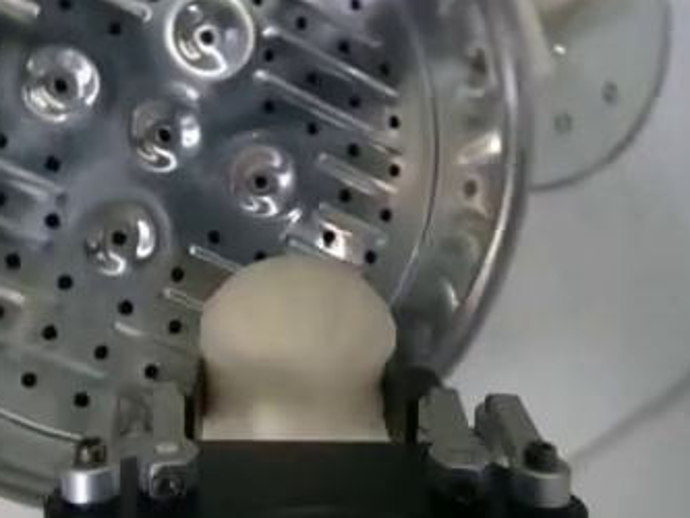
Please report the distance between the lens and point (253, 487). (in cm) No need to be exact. Roughly 15 cm.
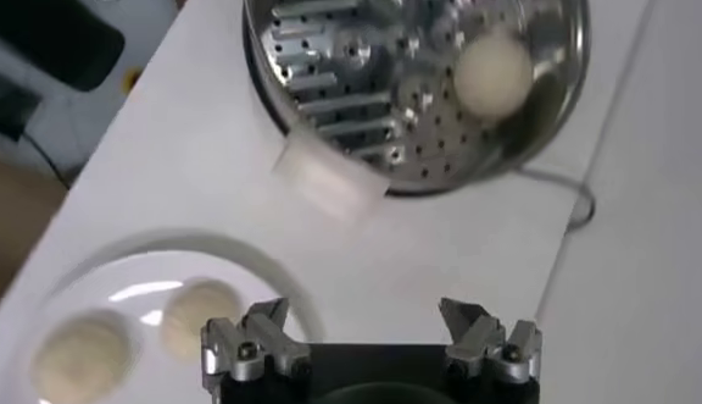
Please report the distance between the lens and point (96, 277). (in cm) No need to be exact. Roughly 41 cm.
